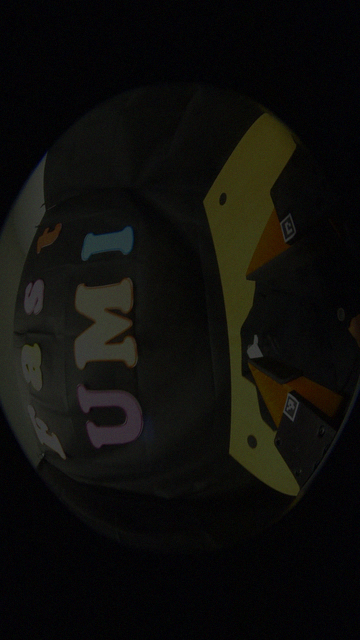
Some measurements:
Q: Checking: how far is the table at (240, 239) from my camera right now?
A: Roughly 394 millimetres.
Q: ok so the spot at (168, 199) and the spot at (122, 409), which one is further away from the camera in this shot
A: The spot at (168, 199) is more distant.
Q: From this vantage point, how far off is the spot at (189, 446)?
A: I'd estimate 560 millimetres.
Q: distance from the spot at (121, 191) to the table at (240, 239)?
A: Close to 778 millimetres.
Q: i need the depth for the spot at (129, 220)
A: It's 611 millimetres away.
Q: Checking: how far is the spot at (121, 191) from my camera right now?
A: I'd say 605 millimetres.
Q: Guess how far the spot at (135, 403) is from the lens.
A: Close to 533 millimetres.
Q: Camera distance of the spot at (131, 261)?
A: The depth is 598 millimetres.
